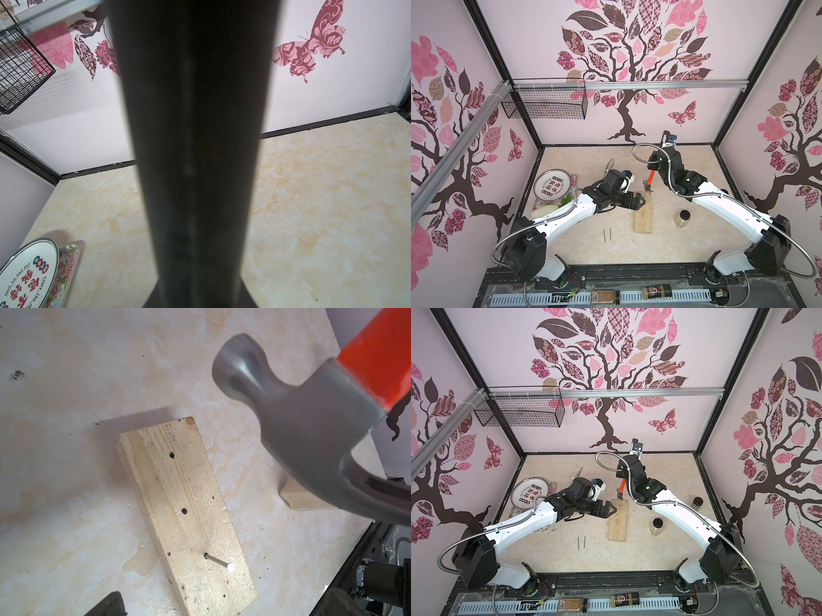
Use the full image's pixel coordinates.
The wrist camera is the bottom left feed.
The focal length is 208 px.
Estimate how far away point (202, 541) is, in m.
0.209
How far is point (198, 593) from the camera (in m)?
0.201
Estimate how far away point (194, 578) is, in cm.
20.0
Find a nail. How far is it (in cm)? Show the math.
Pixel: (217, 562)
Edge pixels: (205, 553), (234, 569)
Apparent size = √((234 − 205)² + (569 − 553)²) = 33 px
Real size ≈ 3.4 cm
Depth = focal length × real size / apparent size = 208 × 3.4 / 33 = 21.4 cm
